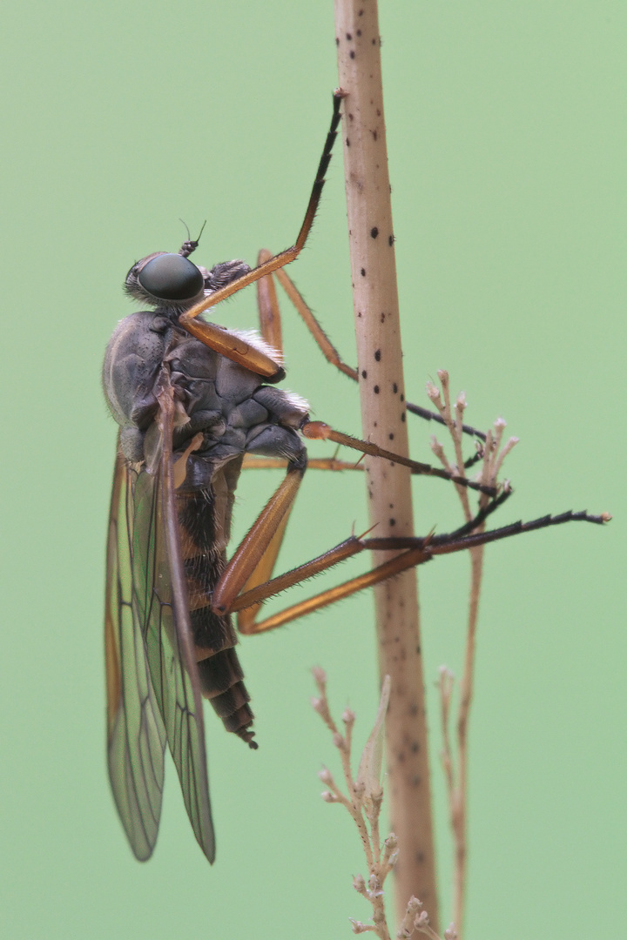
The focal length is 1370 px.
Input: Could you tell me how long the dried flower stalk at (x=474, y=600) is in the real world (centimeters)? Tell me briefly.
Output: 1.5 cm.
Input: Looking at this photo, what's the depth of the dried flower stalk at (x=474, y=600) (centimeters)? Tell me briefly.
Output: Its depth is about 3.7 cm.
